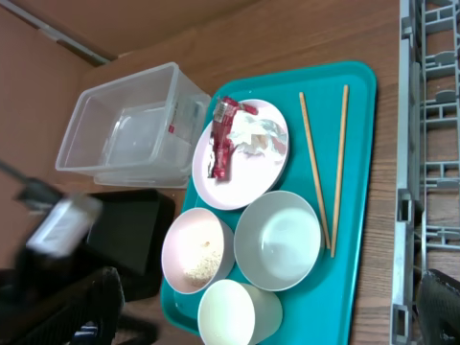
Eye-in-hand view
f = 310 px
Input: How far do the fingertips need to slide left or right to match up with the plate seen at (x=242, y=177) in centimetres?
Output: 4.3 cm left
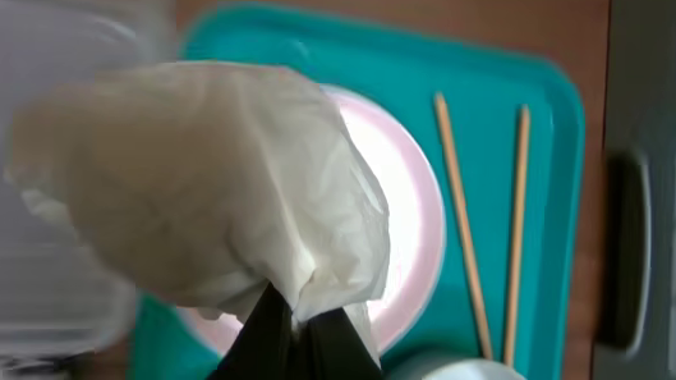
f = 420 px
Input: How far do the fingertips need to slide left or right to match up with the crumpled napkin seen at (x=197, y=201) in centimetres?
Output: 2.4 cm left
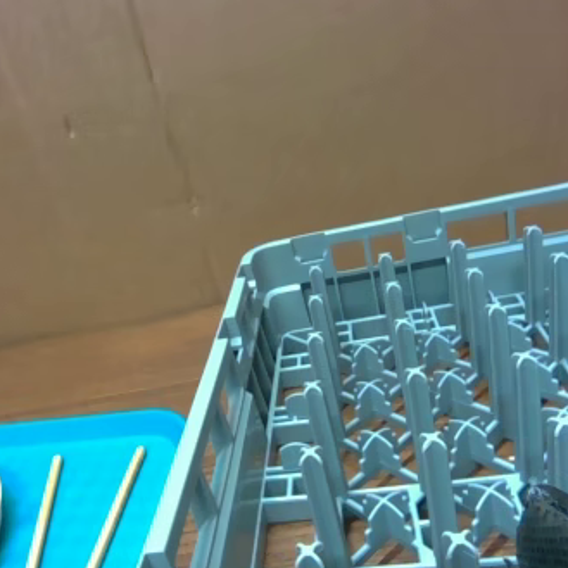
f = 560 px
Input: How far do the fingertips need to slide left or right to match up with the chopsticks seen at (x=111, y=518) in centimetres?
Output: 9.1 cm left
